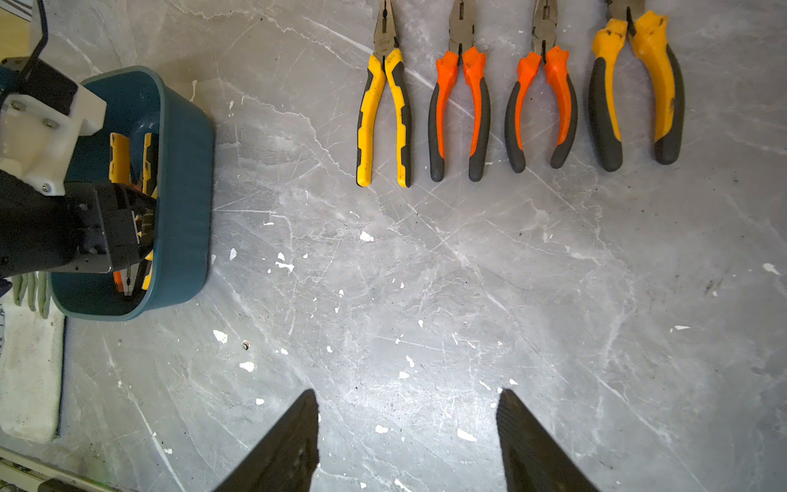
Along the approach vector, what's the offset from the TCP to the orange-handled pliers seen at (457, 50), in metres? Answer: approximately 0.232 m
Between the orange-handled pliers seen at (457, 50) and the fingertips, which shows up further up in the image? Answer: the orange-handled pliers seen at (457, 50)
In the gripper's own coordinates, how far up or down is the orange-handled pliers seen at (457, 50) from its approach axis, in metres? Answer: up 0.124 m
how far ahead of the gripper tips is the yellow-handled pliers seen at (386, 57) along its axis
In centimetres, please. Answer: approximately 25.1 cm
